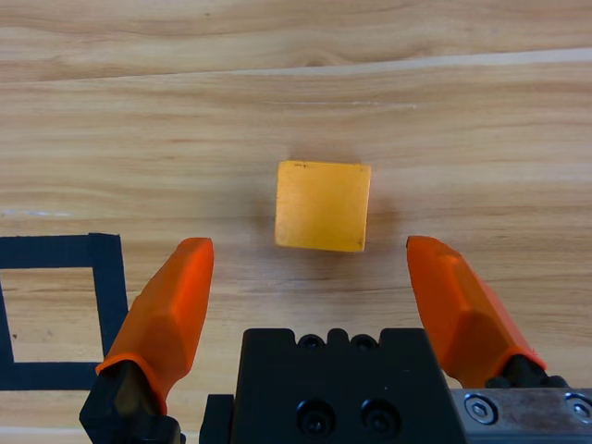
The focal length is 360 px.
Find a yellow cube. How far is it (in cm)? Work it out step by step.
Location: (321, 210)
Edge pixels: (277, 204), (366, 208)
Size in pixels = √((366 − 277)² + (208 − 204)²) = 89 px
Actual size ≈ 3.9 cm
Distance from the camera = focal length × actual size / size in pixels = 360 × 3.9 / 89 = 15.8 cm
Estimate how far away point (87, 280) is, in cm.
21.8
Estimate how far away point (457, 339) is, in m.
0.108
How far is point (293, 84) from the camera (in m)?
0.189
